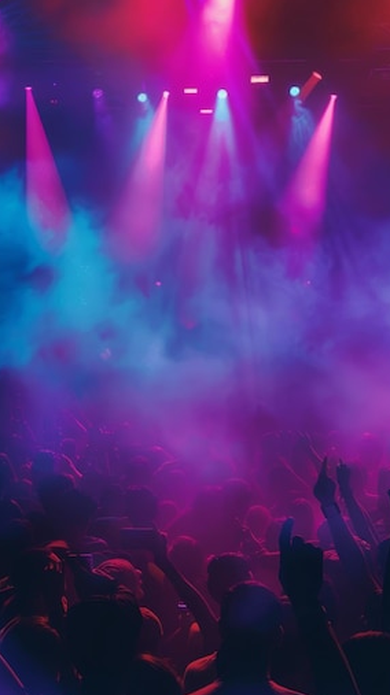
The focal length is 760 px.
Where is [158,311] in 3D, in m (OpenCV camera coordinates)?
(-0.64, -0.63, 13.31)

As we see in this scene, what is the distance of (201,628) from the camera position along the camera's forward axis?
304 centimetres

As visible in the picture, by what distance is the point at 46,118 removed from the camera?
35.0ft

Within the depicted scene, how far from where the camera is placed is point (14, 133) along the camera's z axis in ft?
35.9

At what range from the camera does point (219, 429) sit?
40.0ft

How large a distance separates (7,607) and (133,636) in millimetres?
994

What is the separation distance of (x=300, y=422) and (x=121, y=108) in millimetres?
5689

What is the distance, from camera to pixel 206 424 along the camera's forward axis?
1249 centimetres

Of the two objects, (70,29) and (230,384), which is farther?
(230,384)

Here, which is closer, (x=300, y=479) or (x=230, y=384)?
(x=300, y=479)

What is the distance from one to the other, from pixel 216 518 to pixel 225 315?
8.92 meters

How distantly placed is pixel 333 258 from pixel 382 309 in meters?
1.24

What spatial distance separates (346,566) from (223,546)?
1.56 m

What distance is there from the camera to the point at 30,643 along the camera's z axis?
2.59 metres

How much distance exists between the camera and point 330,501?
2858 mm

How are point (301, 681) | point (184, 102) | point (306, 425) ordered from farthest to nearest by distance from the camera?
point (306, 425)
point (184, 102)
point (301, 681)

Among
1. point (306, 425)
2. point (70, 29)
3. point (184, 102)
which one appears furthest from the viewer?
point (306, 425)

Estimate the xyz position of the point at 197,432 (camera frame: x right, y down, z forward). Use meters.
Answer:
(0.03, 1.37, 12.20)

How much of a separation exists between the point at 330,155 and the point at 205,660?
9.72 m

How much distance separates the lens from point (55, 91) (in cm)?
956

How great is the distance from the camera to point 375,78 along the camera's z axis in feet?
28.5

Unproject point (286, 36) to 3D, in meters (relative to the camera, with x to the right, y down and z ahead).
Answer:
(0.94, -3.22, 7.73)
